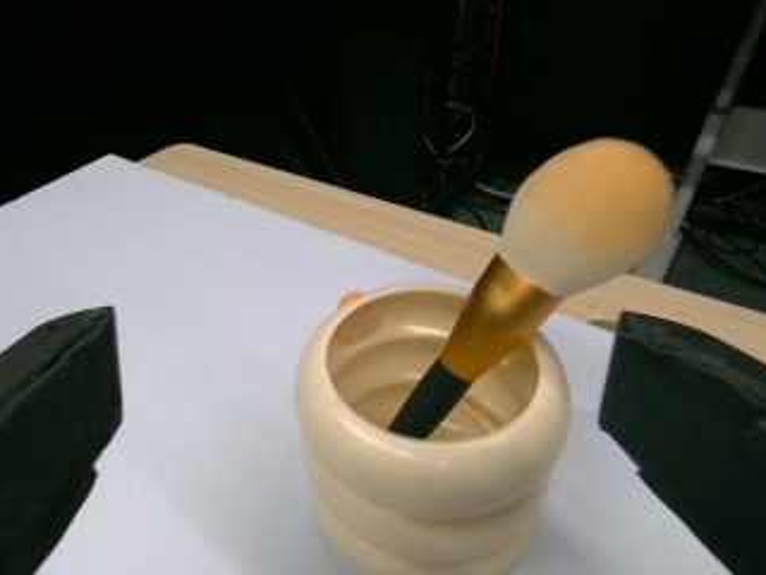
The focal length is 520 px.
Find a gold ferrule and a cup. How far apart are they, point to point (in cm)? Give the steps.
Gold ferrule: pixel (508, 305), depth: about 18.4 cm
Cup: pixel (427, 504), depth: about 16.8 cm
Difference across the image: about 7.2 cm
Depth difference = 18.4 - 16.8 = 1.6 cm
Distance = sqrt(difference across the image^2 + depth difference^2) = sqrt(7.2^2 + 1.6^2) = 7.4 cm
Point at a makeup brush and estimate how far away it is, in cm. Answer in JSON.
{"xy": [592, 202], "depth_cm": 16.2}
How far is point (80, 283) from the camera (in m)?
0.418
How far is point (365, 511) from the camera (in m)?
0.189
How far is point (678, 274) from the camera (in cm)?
138.4
